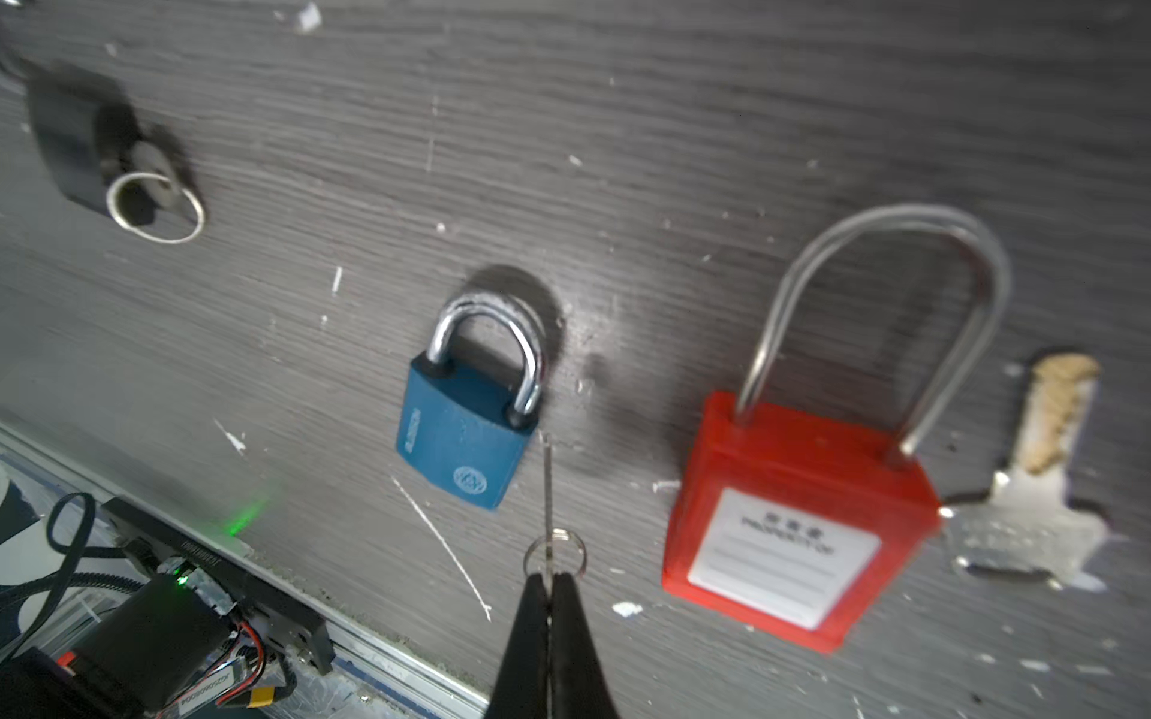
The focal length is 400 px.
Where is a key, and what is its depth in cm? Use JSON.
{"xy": [1021, 537], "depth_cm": 8.2}
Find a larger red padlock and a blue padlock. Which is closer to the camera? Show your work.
Larger red padlock: at (805, 515), depth: about 7.5 cm
Blue padlock: at (465, 423), depth: about 10.5 cm
Depths: 7.5 < 10.5
Closer: larger red padlock
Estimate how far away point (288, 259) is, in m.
0.122
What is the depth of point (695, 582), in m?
0.093
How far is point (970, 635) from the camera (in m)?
0.097
